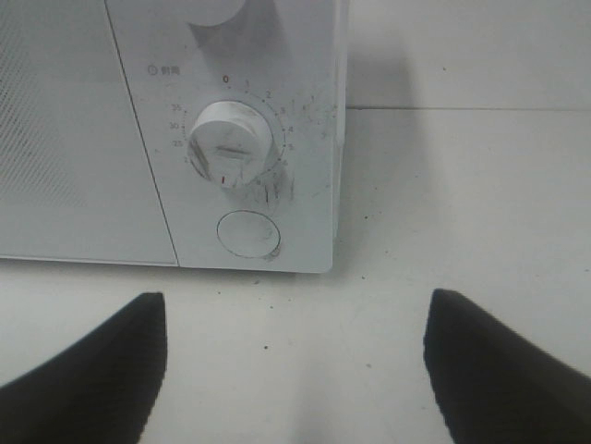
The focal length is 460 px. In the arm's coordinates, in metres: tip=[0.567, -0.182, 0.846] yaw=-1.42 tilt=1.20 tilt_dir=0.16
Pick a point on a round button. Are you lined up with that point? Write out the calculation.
Round button: pixel (247, 234)
Where the gripper would land if lowered straight down: below the picture
Gap right in the picture ≈ -0.026 m
Gap up in the picture ≈ 0.112 m
Picture right, in the arm's axes = (cos(yaw), sin(yaw)) = (cos(-1.42), sin(-1.42)) = (0.150, -0.989)
Picture up, in the arm's axes = (-sin(yaw), cos(yaw)) = (0.989, 0.150)
Move = gap right × picture right + gap up × picture up = -0.026 × (0.150, -0.989) + 0.112 × (0.989, 0.150) = (0.107, 0.043) m
New position = tip + move = (0.567, -0.182) + (0.107, 0.043) = (0.674, -0.139) m
Length of the move = √(0.107² + 0.043²) = 0.115 m
Lined up (within 0.02 m)? 0.115 ≥ 0.02, so no
